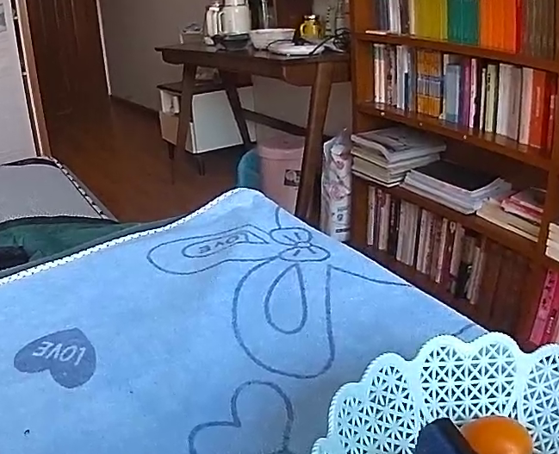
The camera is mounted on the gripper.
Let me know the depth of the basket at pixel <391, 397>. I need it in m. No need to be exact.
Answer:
0.29 m
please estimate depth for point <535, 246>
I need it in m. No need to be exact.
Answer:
1.38 m
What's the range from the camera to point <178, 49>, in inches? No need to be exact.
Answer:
97 in
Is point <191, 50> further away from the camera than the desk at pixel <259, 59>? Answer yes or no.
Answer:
yes
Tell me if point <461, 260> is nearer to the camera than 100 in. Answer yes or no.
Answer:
yes
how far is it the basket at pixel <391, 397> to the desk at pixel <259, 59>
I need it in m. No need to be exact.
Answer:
1.76 m
